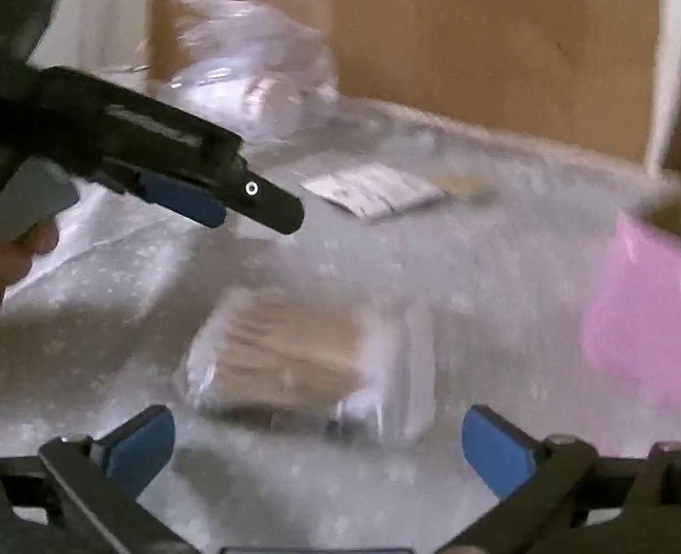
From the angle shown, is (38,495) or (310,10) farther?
(310,10)

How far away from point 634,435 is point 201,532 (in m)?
0.170

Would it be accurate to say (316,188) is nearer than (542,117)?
Yes

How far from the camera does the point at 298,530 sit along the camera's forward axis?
0.434ft

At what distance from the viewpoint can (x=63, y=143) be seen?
0.534 ft

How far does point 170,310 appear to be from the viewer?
228 millimetres

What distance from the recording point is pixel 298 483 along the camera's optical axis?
0.148 metres

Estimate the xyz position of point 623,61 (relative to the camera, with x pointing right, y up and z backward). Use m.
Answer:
(0.312, 0.237, -0.449)

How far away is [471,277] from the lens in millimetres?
287

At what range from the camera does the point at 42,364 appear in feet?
0.598

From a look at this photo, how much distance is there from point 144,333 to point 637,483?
197mm

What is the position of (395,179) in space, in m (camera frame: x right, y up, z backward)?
(0.046, 0.081, -0.409)

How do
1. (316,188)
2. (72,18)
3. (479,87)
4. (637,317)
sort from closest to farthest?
1. (637,317)
2. (316,188)
3. (479,87)
4. (72,18)

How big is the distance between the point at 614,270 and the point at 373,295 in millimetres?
122

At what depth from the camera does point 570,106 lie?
0.500 meters

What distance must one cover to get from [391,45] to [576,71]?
0.225m

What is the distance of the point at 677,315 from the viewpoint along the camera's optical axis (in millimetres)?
182

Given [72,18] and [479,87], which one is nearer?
[479,87]

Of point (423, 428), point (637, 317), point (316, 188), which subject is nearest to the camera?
point (423, 428)

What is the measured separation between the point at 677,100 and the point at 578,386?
0.420 m

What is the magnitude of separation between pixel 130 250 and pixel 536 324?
0.234 meters

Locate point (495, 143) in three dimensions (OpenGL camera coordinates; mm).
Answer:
(181, 156, -550)

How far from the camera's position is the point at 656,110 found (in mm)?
450
